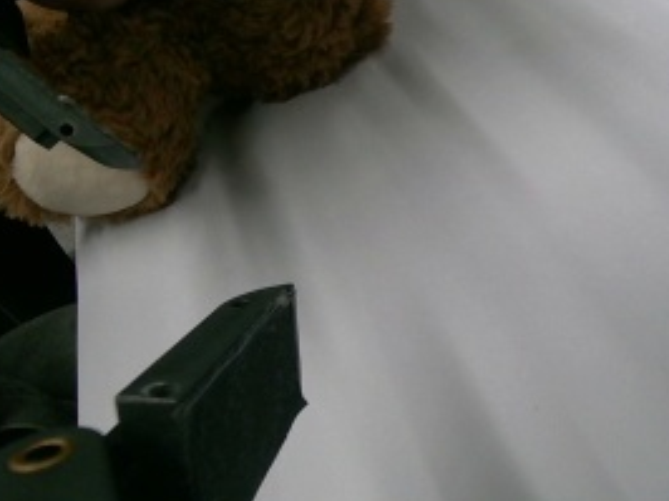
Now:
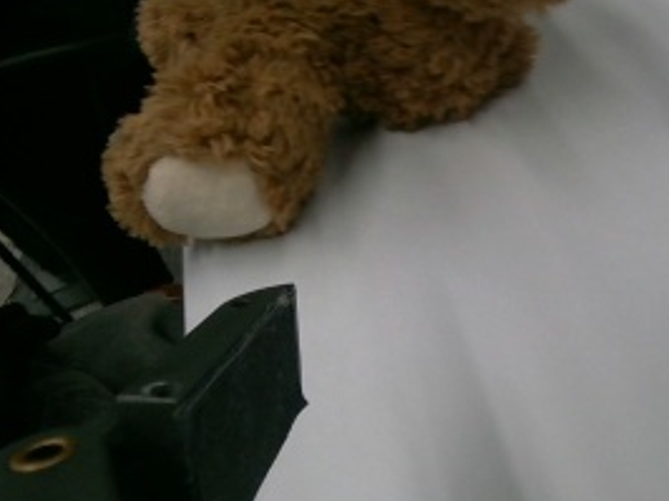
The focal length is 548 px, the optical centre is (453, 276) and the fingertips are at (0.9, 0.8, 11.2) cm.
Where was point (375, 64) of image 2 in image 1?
[232, 36]
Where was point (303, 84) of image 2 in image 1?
[161, 57]
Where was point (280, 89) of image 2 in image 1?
[136, 60]
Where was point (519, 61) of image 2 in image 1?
[375, 25]
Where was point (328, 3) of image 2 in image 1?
out of view
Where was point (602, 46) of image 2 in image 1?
[451, 2]
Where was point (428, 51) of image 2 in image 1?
[279, 18]
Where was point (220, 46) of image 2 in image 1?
[69, 23]
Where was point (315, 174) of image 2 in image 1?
[188, 144]
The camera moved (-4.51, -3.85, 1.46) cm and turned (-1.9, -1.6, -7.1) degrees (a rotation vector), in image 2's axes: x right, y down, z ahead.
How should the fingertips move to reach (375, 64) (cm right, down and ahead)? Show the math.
Same point in image 1: (232, 36)
Lens distortion: small
Without the rotation = (232, 36) rotated by (1.9, 1.6, 7.1) degrees = (279, -8)
Parallax in x = 279 - 375 = -96 px
Pixels from centre = 279 - 453 = -174 px
Depth = (focal length · move right - pixels from centre · move ahead) / parallax = (548 · (-4.51) - (-174) · 1.46) / (-96) = (-2471.48 - (-254.04)) / (-96) = -2217.44 / (-96) = 23.1 cm
Right of the camera = (x - centre x) · depth / focal length = (375 - 453) · 23.1 / 548 = -3.3 cm
Down from the camera = (y - centre y) · depth / focal length = (64 - 276) · 23.1 / 548 = -8.9 cm
From the fingertips = (right, down, depth) - fingertips = (-3.3, -8.9, 23.1) - (0.9, 0.8, 11.2) = (-4.2, -9.7, 11.9) cm
Between the fingers? no
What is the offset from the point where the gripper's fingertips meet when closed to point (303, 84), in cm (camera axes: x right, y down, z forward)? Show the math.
Same point in image 1: (161, 57)
Lens distortion: small
Without the rotation = (161, 57) rotated by (1.9, 1.6, 7.1) degrees = (206, 5)
Parallax in x = 206 - 303 = -97 px
Pixels from centre = 206 - 453 = -247 px
Depth = (focal length · move right - pixels from centre · move ahead) / parallax = (548 · (-4.51) - (-247) · 1.46) / (-97) = (-2471.48 - (-360.62)) / (-97) = -2110.86 / (-97) = 21.8 cm
Right of the camera = (x - centre x) · depth / focal length = (303 - 453) · 21.8 / 548 = -6.0 cm
Down from the camera = (y - centre y) · depth / focal length = (84 - 276) · 21.8 / 548 = -7.6 cm
From the fingertips = (right, down, depth) - fingertips = (-6.0, -7.6, 21.8) - (0.9, 0.8, 11.2) = (-6.9, -8.4, 10.6) cm
Between the fingers? no
